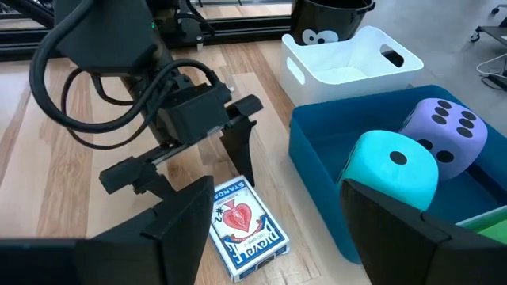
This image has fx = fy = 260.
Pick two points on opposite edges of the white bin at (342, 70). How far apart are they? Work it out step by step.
Physical size: about 21.2 cm
Edge pixels: (281, 71), (416, 56)
Apparent size = sqrt((416 - 281)^2 + (71 - 56)^2) = 136 px
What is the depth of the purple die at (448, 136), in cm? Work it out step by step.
Physical size: about 9.0 cm
Edge pixels: (418, 103), (472, 162)
Apparent size = sqrt((472 - 418)^2 + (162 - 103)^2) = 80 px
Depth = focal length * physical size / apparent size = 260 * 9.0 / 80 = 29.2 cm
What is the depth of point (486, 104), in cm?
200.8
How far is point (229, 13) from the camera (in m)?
0.628
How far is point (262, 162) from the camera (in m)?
0.346
